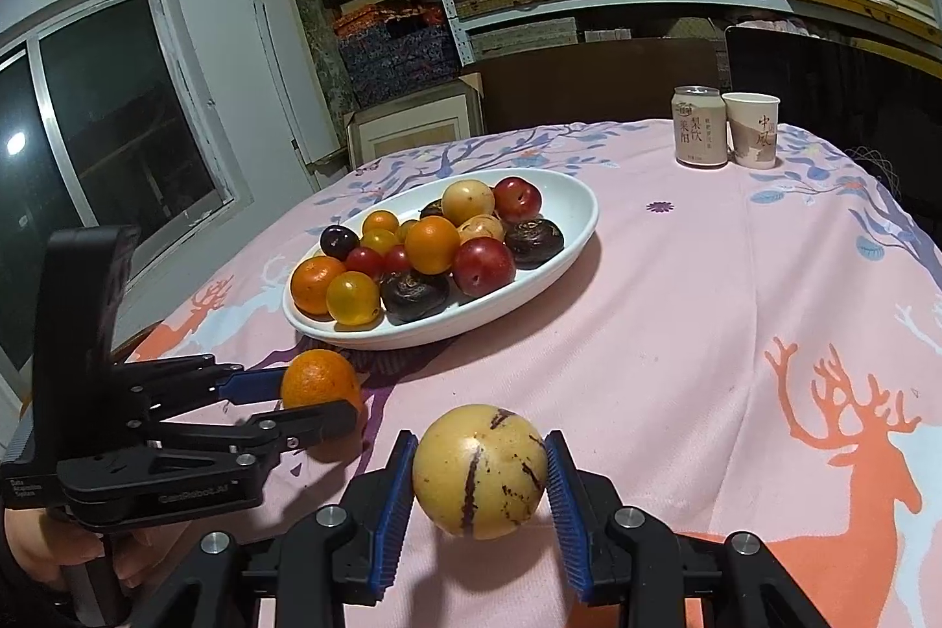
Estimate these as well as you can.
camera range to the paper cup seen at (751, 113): 31 cm
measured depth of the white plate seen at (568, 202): 31 cm
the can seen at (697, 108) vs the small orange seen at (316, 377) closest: The small orange
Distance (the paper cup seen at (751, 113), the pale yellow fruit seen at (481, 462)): 45 cm
